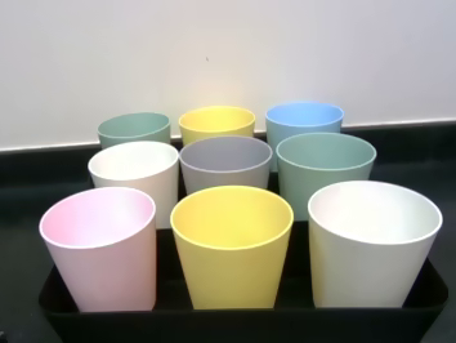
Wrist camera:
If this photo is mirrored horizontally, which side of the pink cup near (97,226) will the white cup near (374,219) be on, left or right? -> left
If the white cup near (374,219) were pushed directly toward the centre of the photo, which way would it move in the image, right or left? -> left
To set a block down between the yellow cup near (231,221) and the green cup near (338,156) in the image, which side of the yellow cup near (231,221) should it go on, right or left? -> right
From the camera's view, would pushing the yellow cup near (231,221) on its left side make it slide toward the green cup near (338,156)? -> yes
